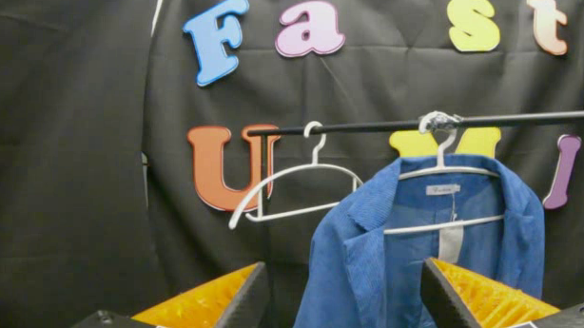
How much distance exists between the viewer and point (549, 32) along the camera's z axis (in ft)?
2.069

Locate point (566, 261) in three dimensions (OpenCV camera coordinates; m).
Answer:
(0.818, 0.389, 0.608)

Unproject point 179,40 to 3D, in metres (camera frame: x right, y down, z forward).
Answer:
(-0.429, -0.487, 0.967)

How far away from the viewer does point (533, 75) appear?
0.669 metres

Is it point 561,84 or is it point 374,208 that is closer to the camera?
point 374,208

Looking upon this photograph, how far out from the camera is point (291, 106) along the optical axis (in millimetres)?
903

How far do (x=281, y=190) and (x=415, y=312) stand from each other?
55.2 cm

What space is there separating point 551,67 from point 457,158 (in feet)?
2.269

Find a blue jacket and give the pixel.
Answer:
(385, 280)

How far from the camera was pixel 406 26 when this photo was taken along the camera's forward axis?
2.681ft

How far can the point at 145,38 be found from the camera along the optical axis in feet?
2.966

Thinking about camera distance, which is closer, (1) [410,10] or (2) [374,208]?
(2) [374,208]

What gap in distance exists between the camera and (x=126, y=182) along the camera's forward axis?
33.83 inches

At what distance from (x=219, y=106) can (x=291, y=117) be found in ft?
0.796

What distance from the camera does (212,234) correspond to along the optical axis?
0.928 m

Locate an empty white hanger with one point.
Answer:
(295, 190)

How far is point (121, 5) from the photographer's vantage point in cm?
79.5

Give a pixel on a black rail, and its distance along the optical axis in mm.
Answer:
(575, 117), 238 mm

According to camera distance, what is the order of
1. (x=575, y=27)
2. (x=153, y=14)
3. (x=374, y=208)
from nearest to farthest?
1. (x=374, y=208)
2. (x=575, y=27)
3. (x=153, y=14)

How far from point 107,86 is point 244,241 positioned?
694 mm
